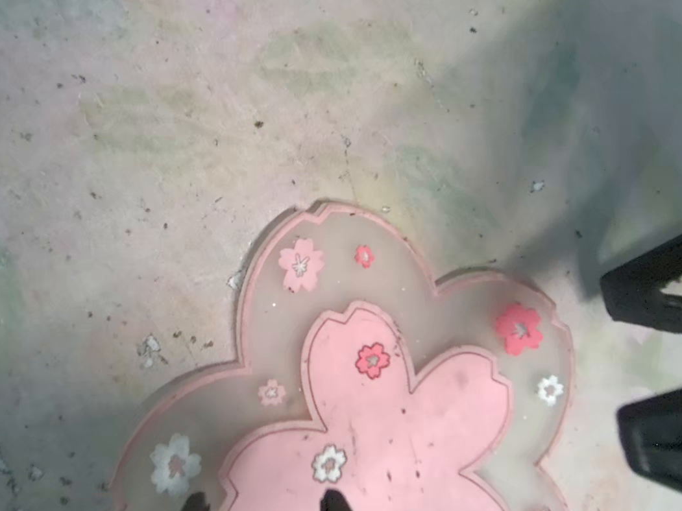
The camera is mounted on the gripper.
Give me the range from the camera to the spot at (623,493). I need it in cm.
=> Looks like 18.4 cm.
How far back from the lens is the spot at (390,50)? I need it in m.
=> That's 0.151 m.
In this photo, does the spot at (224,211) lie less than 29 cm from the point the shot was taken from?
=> Yes.
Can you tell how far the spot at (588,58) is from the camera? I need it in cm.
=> Approximately 18.6 cm.
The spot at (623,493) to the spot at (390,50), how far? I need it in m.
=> 0.173 m
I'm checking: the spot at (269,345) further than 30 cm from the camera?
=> No.
